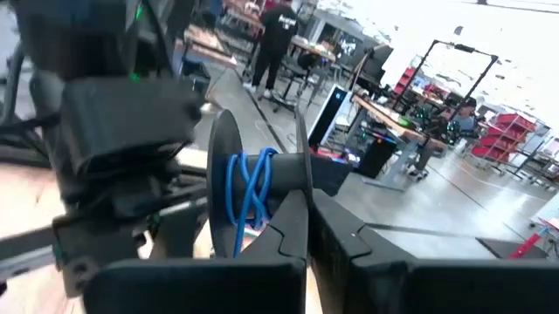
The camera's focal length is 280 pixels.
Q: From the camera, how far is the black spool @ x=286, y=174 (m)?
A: 0.12
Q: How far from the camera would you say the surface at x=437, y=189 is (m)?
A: 4.09
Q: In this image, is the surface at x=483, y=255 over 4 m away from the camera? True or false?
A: false
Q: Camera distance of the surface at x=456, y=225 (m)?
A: 3.24
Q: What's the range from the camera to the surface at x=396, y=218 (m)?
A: 2.80
